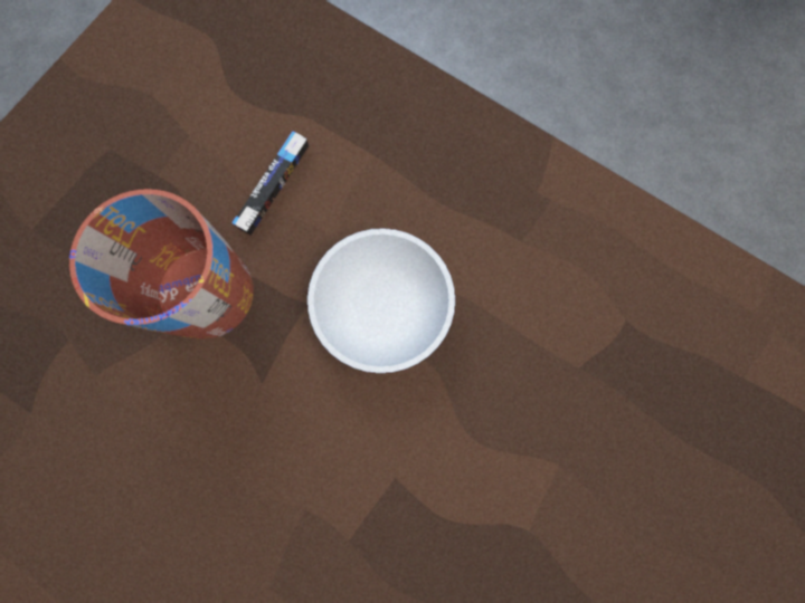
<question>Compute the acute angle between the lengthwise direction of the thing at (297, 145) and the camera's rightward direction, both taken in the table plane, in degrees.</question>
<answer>61</answer>
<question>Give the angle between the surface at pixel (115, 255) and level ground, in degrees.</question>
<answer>88</answer>
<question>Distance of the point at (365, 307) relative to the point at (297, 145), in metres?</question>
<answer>0.109</answer>
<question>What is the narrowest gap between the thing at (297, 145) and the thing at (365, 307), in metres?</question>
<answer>0.054</answer>
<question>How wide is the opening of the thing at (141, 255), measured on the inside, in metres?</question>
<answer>0.057</answer>
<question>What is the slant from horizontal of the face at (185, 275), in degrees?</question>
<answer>0</answer>
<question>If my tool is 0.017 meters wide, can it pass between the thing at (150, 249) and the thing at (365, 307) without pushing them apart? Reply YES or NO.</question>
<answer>YES.</answer>
